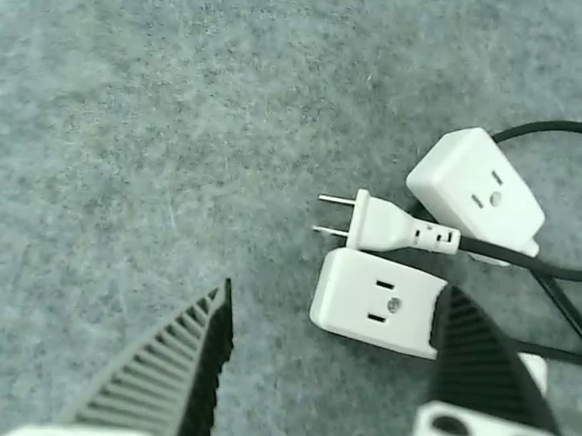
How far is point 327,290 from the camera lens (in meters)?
0.158

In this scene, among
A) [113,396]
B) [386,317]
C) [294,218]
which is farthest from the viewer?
[294,218]

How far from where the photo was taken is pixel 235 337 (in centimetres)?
17.0

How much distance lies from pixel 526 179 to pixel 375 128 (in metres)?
0.069

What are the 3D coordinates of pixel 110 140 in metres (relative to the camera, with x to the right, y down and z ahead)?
(-0.070, -0.030, 0.176)

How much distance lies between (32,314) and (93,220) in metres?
0.039

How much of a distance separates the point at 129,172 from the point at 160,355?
10.1 centimetres

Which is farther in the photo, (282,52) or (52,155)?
(282,52)

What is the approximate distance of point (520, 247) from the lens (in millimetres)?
173

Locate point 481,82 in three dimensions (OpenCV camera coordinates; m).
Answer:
(0.085, -0.060, 0.204)

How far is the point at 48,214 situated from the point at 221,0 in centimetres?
11.3

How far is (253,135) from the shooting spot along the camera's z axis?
0.185 meters

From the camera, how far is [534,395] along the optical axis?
8.1 cm

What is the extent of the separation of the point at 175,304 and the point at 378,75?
0.419 feet

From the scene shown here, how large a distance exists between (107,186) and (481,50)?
172 mm

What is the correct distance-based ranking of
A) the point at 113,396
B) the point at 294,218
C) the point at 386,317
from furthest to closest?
1. the point at 294,218
2. the point at 386,317
3. the point at 113,396

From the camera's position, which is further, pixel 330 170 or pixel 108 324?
pixel 330 170

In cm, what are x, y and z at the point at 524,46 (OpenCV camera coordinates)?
(10.7, -7.9, 21.0)

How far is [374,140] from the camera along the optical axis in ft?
0.628

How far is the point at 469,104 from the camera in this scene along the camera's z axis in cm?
20.1

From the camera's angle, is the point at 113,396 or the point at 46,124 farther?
the point at 46,124

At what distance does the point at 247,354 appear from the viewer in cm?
16.9

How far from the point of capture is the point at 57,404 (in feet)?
0.518
